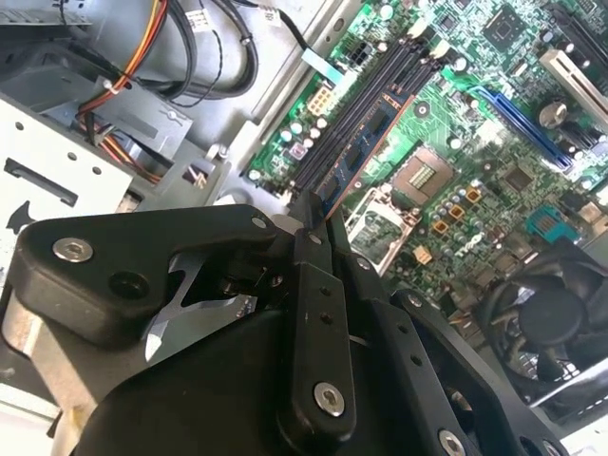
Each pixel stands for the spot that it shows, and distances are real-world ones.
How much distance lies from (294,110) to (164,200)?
0.120 metres

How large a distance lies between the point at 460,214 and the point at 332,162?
0.119m

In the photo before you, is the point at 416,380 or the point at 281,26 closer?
the point at 416,380

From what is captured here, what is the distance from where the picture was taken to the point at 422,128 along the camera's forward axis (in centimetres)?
28.7

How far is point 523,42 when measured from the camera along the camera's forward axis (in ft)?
0.847

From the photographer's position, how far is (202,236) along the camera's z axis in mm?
91

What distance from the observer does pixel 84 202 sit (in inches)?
6.14

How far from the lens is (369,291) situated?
108 mm

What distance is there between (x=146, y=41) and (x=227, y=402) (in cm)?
21.8

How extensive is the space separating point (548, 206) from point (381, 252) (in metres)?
0.146

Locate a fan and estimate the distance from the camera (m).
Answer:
[551,324], 0.251 m

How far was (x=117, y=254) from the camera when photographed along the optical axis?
0.073 metres

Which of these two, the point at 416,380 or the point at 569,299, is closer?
the point at 416,380

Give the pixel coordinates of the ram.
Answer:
(366, 133)

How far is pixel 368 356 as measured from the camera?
0.086m

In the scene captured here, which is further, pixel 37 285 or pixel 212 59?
pixel 212 59

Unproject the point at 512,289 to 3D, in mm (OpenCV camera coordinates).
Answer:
(164, 48, 292)

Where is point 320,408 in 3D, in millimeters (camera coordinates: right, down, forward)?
(3, 29, 60)

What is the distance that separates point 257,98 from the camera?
0.947 feet
